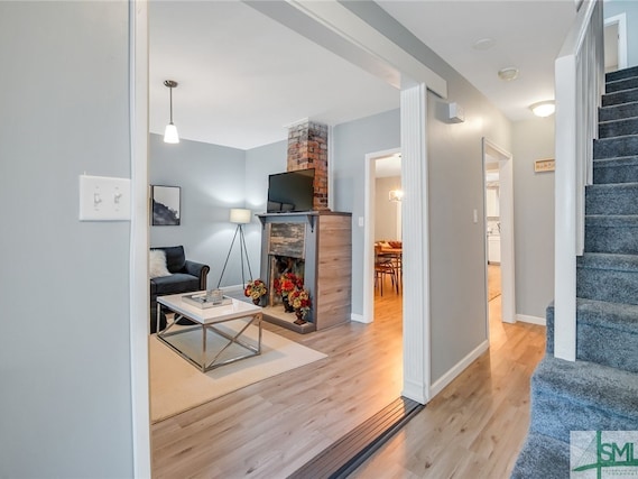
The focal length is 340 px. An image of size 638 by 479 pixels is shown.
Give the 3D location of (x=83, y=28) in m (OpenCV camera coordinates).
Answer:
(-0.59, -0.53, 0.86)

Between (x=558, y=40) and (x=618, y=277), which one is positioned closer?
(x=618, y=277)

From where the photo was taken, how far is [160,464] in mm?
1679

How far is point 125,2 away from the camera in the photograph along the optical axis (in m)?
0.92

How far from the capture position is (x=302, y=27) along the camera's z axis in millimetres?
1546

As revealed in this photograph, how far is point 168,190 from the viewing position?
520 cm

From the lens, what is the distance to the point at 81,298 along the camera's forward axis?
0.86m

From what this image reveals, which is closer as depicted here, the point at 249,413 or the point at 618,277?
the point at 618,277

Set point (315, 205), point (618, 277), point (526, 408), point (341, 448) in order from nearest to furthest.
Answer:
point (618, 277) → point (341, 448) → point (526, 408) → point (315, 205)

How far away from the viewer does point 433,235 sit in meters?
2.32

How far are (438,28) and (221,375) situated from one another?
115 inches

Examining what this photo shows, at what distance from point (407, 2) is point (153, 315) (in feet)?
12.7

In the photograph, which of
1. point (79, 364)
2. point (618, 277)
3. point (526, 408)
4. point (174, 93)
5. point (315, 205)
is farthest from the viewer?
point (315, 205)

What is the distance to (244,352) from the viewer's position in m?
3.08

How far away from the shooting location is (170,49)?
2.54m

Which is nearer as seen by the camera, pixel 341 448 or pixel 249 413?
pixel 341 448

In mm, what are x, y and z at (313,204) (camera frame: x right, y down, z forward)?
(-64, -421, 4069)

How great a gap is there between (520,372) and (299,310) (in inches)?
86.7

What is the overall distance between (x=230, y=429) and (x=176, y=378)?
0.85 metres

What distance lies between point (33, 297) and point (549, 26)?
2969mm

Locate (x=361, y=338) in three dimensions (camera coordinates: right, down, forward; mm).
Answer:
(453, 1042, 3526)

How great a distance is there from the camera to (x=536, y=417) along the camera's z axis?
1.26 meters

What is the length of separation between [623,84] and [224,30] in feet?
10.7
